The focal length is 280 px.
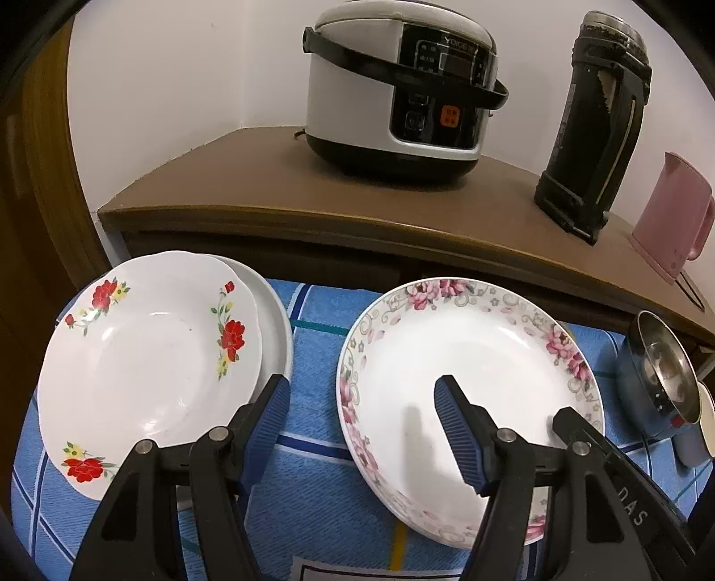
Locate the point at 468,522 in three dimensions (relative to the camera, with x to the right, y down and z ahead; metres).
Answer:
(0.053, 0.106, 0.097)

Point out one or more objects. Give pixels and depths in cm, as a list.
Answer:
- red-flowered plates [148, 362]: 14.2 cm

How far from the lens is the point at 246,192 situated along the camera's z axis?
22.0cm

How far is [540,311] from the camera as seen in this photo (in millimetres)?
175

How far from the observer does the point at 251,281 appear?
19.4 cm

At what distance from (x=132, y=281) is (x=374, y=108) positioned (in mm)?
241

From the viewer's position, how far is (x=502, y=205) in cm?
26.6

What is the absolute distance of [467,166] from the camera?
24.9cm

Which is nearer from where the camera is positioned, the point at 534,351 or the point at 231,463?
the point at 231,463

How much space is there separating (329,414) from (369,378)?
0.030m

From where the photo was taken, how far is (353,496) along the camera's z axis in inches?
4.37

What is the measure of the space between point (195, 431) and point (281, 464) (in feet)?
0.155

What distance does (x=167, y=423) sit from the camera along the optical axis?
11.9 cm

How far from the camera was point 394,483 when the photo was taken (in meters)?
0.111

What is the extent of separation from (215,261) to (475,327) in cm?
18.9

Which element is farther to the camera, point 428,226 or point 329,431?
point 428,226

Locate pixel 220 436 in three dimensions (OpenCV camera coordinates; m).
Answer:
(-0.043, 0.040, 0.071)

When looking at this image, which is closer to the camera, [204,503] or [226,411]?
[204,503]
